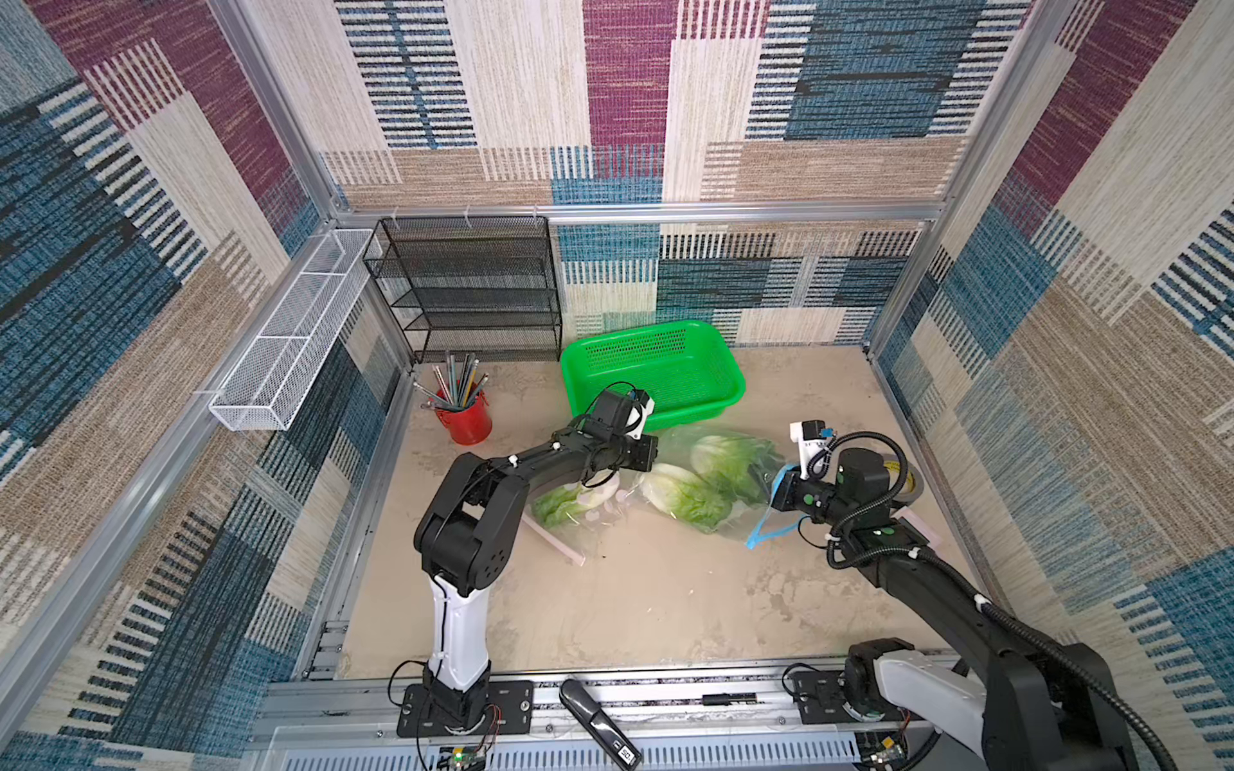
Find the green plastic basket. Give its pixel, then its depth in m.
(683, 369), 1.190 m
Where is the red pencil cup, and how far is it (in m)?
(470, 425), 1.060 m
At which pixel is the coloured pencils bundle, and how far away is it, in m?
(466, 390), 1.024 m
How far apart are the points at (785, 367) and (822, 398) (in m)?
0.118
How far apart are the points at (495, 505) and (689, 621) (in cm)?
47.4
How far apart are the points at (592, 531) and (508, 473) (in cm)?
33.7
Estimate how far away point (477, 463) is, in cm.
55.6
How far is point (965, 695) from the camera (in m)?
0.522
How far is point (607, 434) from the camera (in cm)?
77.9
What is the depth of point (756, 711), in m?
0.750
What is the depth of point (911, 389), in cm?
111.8
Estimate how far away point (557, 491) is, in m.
0.882
